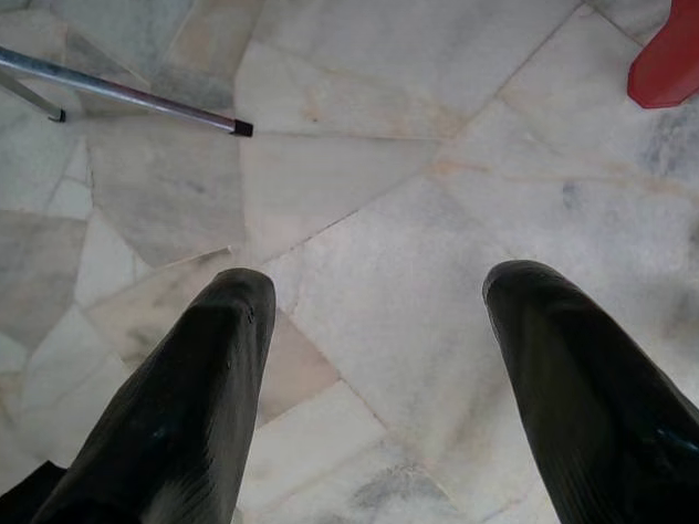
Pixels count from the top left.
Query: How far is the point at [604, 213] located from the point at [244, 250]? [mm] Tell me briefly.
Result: They're about 559 millimeters apart.
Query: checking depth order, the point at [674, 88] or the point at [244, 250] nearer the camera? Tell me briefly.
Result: It's the point at [674, 88].
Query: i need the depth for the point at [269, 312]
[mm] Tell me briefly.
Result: Depth: 96 millimeters.
